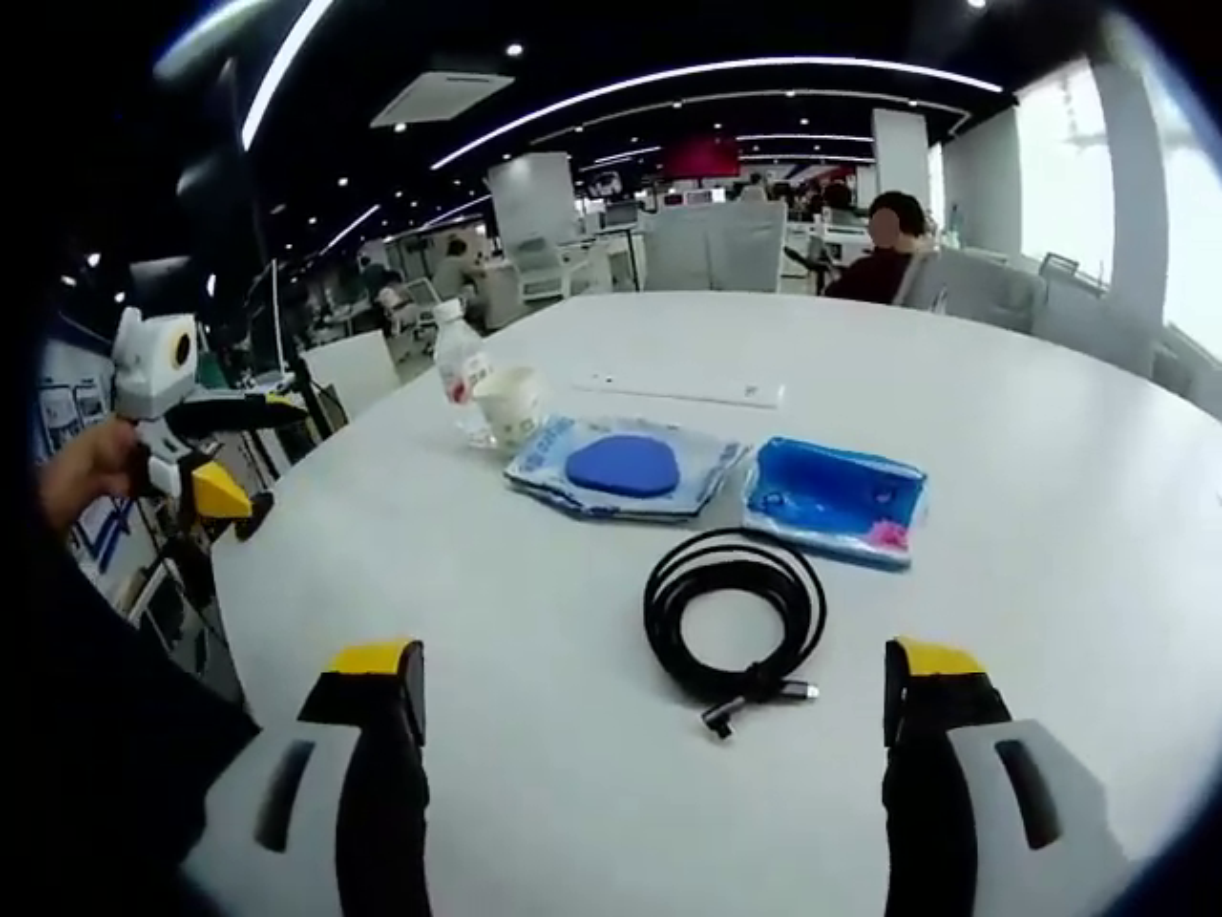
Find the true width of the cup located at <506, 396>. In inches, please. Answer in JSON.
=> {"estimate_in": 2.7}
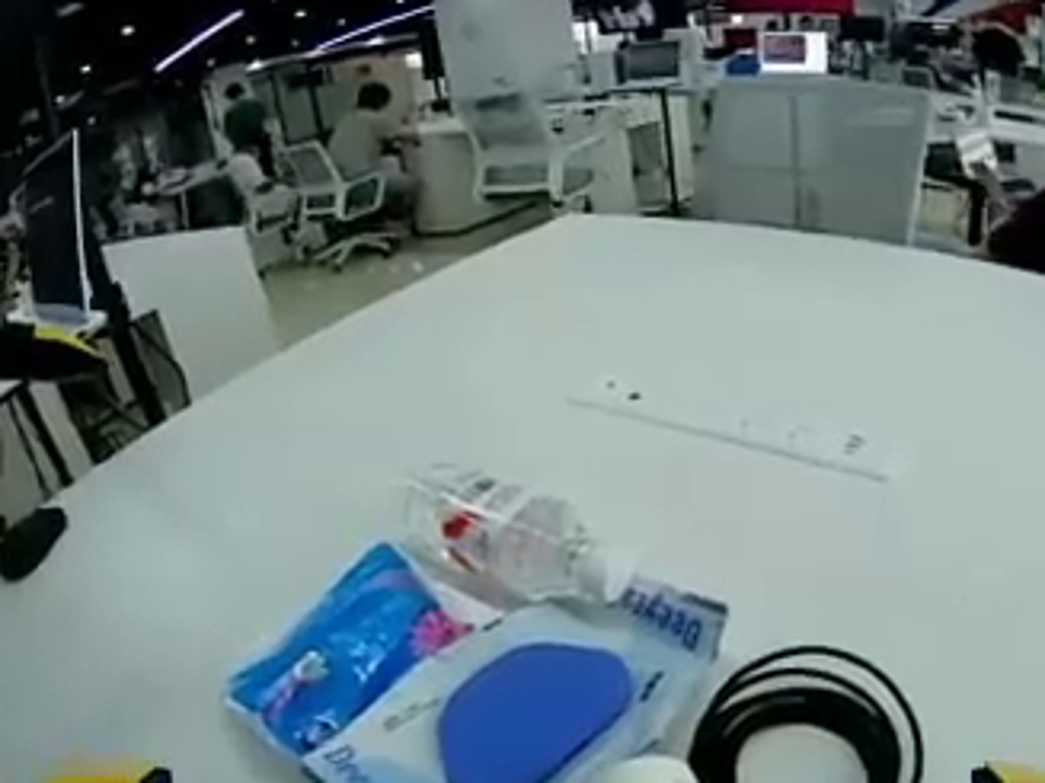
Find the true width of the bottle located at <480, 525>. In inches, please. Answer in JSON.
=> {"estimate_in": 2.4}
